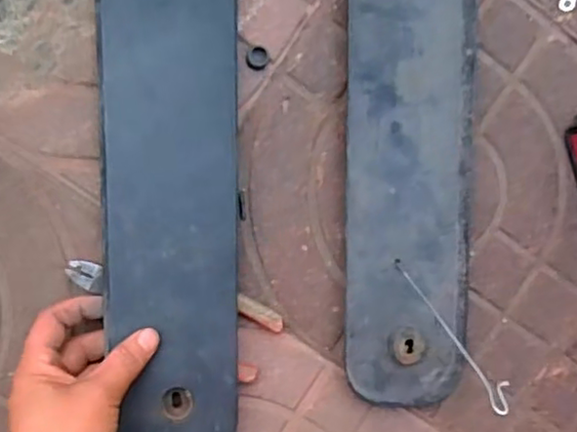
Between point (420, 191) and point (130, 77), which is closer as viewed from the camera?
point (130, 77)

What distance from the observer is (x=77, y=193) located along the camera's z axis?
43.7 centimetres

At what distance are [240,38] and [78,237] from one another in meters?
0.18

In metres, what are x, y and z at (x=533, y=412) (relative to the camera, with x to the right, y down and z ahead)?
(0.190, 0.155, 0.509)

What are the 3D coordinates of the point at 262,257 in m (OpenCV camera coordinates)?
(-0.020, 0.031, 0.463)

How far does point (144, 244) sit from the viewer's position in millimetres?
416

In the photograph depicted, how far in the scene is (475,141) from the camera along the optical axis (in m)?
0.50

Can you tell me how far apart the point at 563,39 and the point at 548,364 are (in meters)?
0.24

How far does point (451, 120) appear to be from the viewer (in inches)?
19.15

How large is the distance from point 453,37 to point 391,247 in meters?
0.16

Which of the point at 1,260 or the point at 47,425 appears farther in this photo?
the point at 1,260

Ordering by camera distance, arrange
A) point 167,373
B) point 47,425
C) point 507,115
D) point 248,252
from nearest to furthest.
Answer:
point 47,425 < point 167,373 < point 248,252 < point 507,115

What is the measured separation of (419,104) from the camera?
483 millimetres

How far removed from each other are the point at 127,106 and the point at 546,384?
377 mm

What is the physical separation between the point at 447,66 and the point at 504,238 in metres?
0.13

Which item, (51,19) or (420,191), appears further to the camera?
(420,191)

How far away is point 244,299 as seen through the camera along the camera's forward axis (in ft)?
1.47

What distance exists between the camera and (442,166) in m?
0.49

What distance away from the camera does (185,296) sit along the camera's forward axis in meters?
0.42

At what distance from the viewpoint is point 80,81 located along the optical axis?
0.44 metres

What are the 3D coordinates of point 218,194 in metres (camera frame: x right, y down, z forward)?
(-0.048, -0.014, 0.431)

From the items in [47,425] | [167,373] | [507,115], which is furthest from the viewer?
[507,115]

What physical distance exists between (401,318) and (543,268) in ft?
0.40
